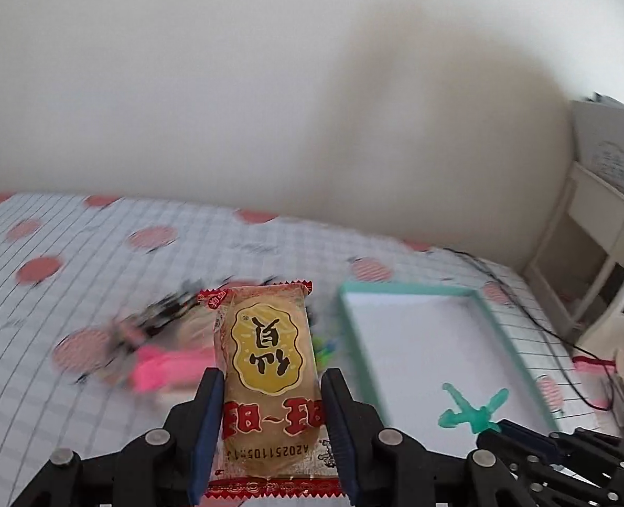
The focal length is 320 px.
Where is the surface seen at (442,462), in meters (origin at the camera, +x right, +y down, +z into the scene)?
(0.037, 0.053, 0.067)

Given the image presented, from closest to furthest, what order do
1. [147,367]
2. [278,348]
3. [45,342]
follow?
[278,348] < [147,367] < [45,342]

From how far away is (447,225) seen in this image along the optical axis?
609 millimetres

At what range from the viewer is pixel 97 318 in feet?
0.971

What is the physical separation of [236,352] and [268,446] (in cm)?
3.5

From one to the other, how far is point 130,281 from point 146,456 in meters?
0.352

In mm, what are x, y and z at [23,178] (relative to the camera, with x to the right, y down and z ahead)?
(-665, -212, 521)

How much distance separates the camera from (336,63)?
1.559 ft

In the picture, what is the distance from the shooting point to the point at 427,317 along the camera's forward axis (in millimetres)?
399

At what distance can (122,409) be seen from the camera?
22.1cm

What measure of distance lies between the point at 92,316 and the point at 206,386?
295mm

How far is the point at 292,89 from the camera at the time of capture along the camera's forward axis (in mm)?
501

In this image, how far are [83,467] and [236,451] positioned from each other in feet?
0.161

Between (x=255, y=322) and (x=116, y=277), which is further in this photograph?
(x=116, y=277)

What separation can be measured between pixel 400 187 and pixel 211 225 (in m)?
0.343

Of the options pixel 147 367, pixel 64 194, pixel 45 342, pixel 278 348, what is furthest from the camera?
pixel 64 194

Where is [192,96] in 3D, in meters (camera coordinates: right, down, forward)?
(-0.199, -0.285, 0.496)

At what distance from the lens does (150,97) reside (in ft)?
1.599

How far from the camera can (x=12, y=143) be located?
47.5cm

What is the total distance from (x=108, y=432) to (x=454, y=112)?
667mm

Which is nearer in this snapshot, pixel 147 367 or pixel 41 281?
pixel 147 367

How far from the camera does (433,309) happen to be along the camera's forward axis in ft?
1.379

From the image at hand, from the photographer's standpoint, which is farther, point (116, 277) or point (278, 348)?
point (116, 277)
